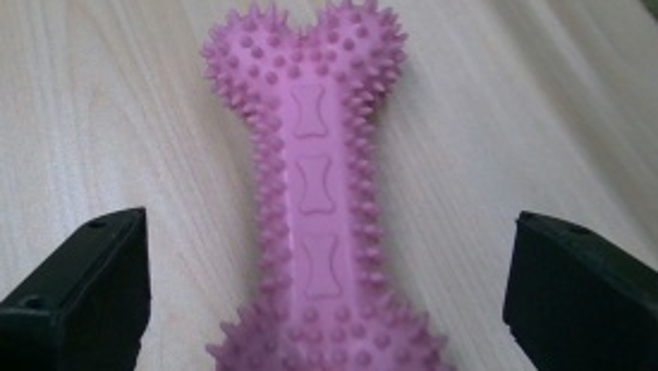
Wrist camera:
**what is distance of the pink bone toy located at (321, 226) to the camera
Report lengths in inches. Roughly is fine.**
I'd estimate 5in.

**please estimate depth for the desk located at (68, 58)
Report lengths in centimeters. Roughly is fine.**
It's 17cm away.

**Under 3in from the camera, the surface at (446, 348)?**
no

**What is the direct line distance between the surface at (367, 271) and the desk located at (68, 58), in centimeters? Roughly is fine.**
13cm or so.

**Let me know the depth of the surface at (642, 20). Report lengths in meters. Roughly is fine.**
The depth is 0.18m.

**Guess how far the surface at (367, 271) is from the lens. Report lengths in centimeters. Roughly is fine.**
It's roughly 13cm from the lens.

